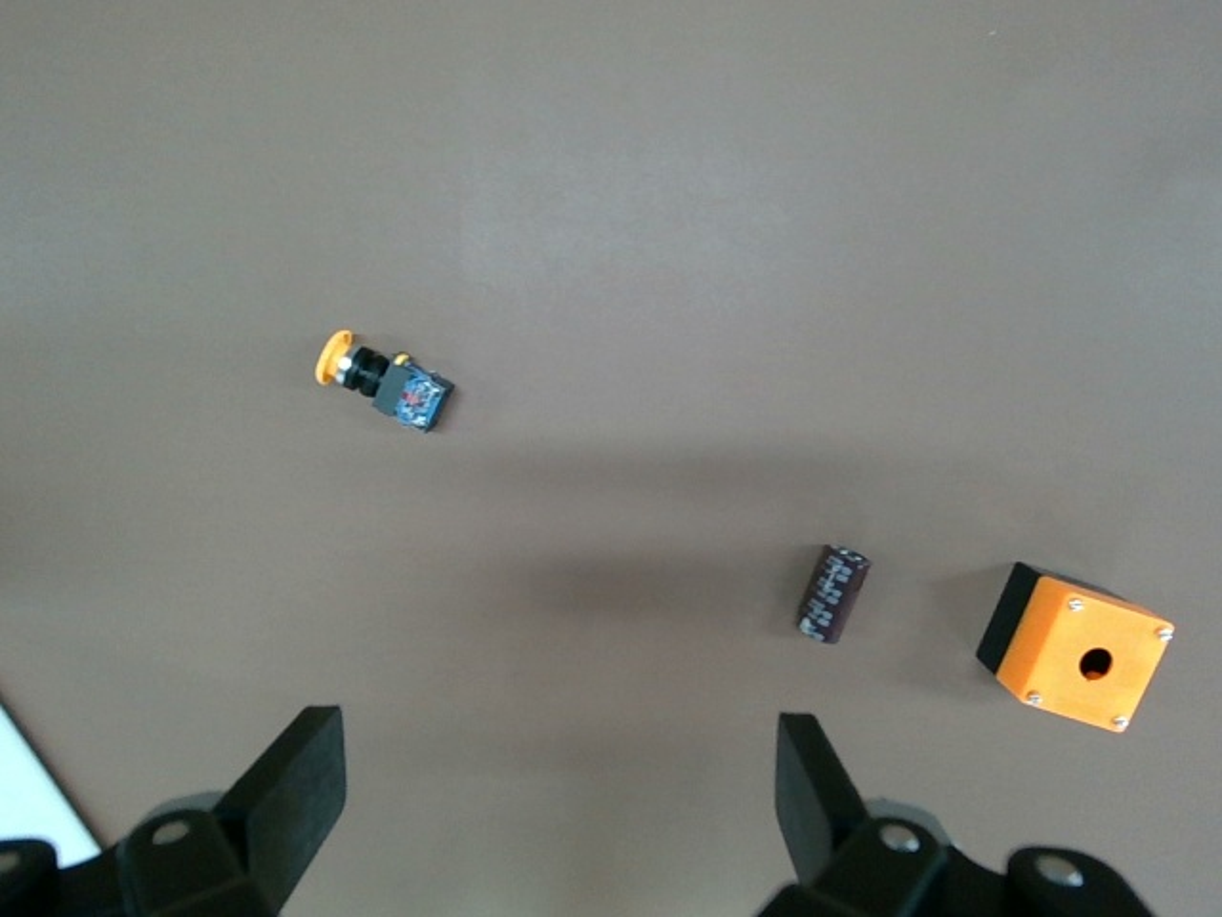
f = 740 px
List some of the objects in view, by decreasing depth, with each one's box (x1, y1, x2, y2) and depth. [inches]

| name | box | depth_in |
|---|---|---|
| black cylindrical capacitor | [798, 544, 871, 644] | 19.3 |
| yellow push button switch | [978, 564, 1174, 732] | 17.9 |

